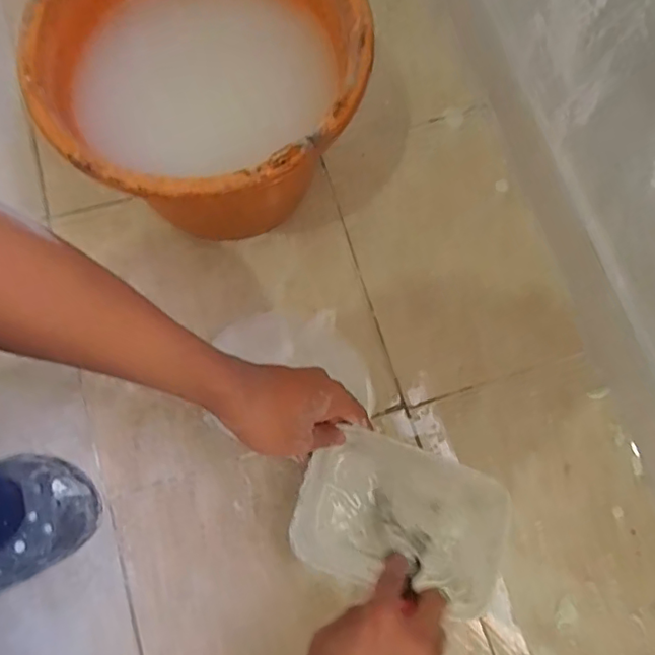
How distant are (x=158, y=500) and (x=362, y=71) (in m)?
0.42

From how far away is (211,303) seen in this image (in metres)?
0.59

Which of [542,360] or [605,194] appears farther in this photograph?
[542,360]

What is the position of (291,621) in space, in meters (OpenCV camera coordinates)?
(-0.033, 0.266, 0.513)

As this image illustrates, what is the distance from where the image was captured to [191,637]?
509 mm

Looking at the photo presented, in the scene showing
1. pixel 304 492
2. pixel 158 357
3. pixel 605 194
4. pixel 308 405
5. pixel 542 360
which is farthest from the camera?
pixel 542 360

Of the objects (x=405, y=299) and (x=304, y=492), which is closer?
(x=304, y=492)

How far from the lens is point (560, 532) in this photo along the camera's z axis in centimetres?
53.6

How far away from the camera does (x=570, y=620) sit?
1.701 feet

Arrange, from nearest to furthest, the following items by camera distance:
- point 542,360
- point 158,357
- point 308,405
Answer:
point 158,357
point 308,405
point 542,360

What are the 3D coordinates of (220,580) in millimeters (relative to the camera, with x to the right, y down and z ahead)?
(-98, 233, 521)

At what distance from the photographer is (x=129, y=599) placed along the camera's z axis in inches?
20.29

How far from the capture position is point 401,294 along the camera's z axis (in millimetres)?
599

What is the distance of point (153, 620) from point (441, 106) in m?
0.62

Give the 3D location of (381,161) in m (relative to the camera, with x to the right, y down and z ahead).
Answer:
(0.062, -0.189, 0.646)

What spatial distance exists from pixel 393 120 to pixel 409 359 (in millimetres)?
286

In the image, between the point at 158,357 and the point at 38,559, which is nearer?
the point at 158,357

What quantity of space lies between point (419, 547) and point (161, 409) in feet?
0.90

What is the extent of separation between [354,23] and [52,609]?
572 mm

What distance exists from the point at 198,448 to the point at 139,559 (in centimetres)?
11.1

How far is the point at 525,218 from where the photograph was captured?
62.5 cm

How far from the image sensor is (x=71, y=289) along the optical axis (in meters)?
0.31

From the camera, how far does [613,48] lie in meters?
0.46
